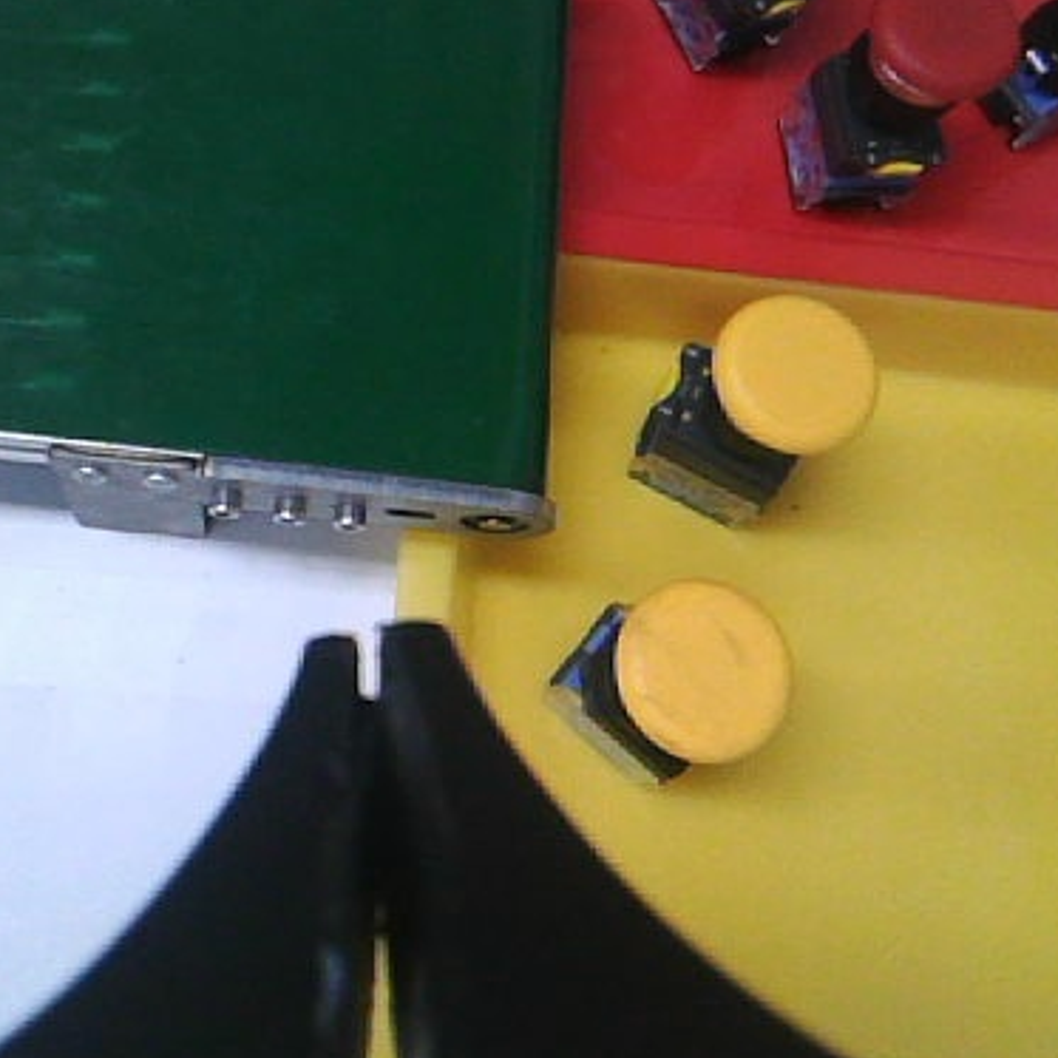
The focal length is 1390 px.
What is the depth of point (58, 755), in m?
0.351
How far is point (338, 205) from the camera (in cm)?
33.0
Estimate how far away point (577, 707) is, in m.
0.346
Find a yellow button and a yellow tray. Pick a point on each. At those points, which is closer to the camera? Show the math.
Yellow button: pixel (792, 364), depth ≈ 31.9 cm
Yellow tray: pixel (994, 858), depth ≈ 36.0 cm
Comparison: 31.9 < 36.0
Closer to the camera: yellow button
